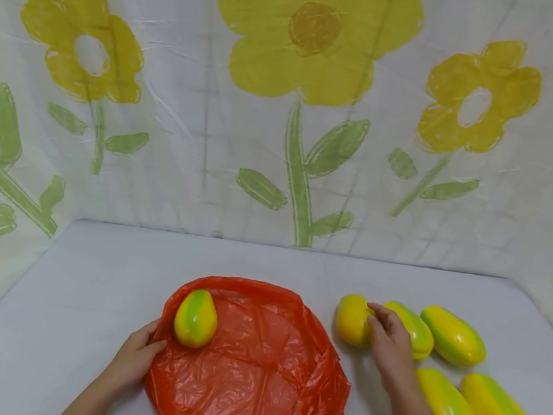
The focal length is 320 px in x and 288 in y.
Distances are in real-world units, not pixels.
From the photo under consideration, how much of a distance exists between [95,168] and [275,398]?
0.542m

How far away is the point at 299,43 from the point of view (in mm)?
476

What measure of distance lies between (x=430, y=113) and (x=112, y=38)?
1.646 feet

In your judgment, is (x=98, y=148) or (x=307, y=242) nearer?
(x=98, y=148)

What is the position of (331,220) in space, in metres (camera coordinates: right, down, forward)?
(0.111, 0.030, 0.680)

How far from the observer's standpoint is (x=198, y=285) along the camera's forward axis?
1.750 ft

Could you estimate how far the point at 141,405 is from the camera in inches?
15.98

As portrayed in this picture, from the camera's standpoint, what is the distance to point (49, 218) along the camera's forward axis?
0.592 meters

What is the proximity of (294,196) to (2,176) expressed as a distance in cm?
50.2

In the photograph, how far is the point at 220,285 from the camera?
552 millimetres

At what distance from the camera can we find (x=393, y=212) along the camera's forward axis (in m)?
0.657

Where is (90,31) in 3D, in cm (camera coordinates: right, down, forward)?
(-27.1, -28.8, 44.5)

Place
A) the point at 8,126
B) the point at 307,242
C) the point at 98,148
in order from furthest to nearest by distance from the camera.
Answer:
the point at 307,242, the point at 98,148, the point at 8,126

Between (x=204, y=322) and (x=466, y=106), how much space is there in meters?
0.537

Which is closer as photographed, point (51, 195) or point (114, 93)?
point (114, 93)

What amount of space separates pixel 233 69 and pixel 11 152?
0.380 metres

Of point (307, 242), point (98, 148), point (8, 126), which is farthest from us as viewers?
point (307, 242)

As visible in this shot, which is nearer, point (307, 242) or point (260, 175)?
point (260, 175)

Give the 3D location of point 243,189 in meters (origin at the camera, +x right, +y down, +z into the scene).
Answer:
(-0.067, -0.040, 0.641)

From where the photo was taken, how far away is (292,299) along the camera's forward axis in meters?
0.583

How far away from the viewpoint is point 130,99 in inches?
20.50

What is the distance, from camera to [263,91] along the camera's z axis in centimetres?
51.9

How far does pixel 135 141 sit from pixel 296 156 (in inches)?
11.79
